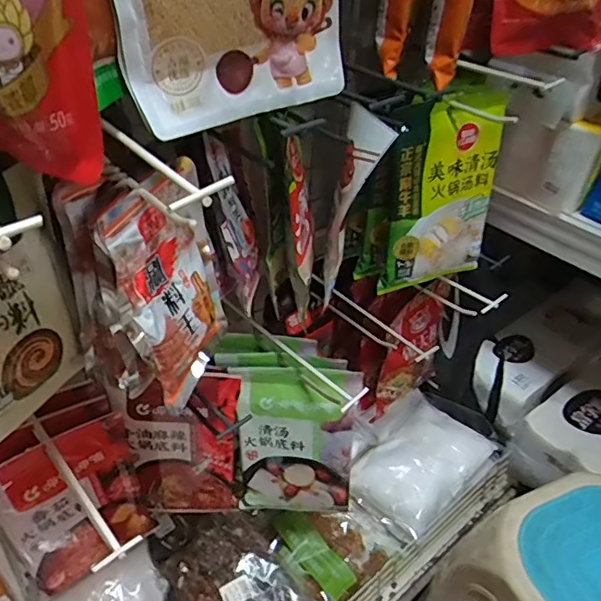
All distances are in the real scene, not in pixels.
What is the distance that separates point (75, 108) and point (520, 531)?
678 mm

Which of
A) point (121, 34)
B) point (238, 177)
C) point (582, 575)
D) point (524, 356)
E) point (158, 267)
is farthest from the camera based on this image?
point (524, 356)

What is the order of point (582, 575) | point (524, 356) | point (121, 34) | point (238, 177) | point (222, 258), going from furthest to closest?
point (524, 356) > point (582, 575) > point (238, 177) > point (222, 258) > point (121, 34)

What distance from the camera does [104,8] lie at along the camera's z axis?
0.308 metres

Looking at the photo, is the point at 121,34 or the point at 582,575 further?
the point at 582,575

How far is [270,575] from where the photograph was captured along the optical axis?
71.6 centimetres

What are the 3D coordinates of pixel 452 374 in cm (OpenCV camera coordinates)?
(26.7, 13.1, 94.7)

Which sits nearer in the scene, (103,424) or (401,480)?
(103,424)

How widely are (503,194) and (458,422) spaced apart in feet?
1.255

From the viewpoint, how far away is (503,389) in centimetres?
98.6

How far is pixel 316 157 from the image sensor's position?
807 millimetres

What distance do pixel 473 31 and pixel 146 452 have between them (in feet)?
2.003

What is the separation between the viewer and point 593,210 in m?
0.720

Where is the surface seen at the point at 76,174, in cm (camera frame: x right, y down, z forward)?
(-11.5, -6.5, 27.7)

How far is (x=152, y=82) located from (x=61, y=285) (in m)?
0.174

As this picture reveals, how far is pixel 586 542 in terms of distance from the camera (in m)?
0.658

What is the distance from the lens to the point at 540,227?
0.784m

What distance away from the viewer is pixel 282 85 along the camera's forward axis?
38.5cm

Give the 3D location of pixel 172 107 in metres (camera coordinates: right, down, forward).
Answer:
(-0.085, -0.127, 0.355)

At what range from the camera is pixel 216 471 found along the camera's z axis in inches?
26.91

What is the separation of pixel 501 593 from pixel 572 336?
0.577 meters

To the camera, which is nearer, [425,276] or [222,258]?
[222,258]
